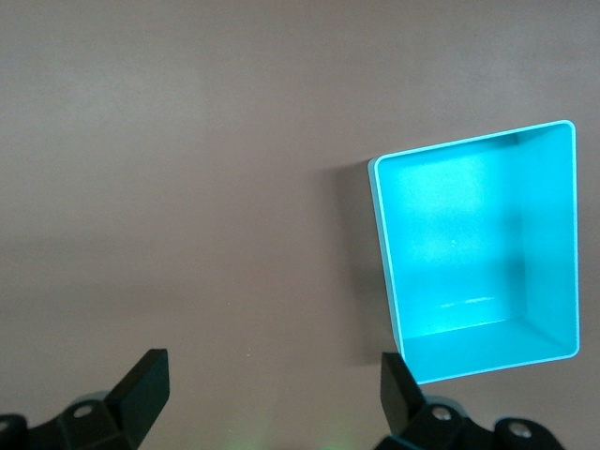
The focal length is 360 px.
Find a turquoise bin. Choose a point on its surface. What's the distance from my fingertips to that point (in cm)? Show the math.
Where the fingertips would meet: at (278, 358), depth ~ 16.4 cm
Turquoise bin: at (475, 213), depth ~ 55.1 cm
Forward = object depth - fingertip depth = 55.1 - 16.4 = 38.7 cm
Right of the fingertips ~ 27.6 cm
Down from the fingertips ~ -8.0 cm
Total distance = sqrt(forward**2 + right**2 + down**2) = sqrt(38.7**2 + 27.6**2 + (-8.0)**2) = 48.2 cm
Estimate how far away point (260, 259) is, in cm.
56.3
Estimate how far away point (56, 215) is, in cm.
54.2
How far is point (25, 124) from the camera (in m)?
0.511
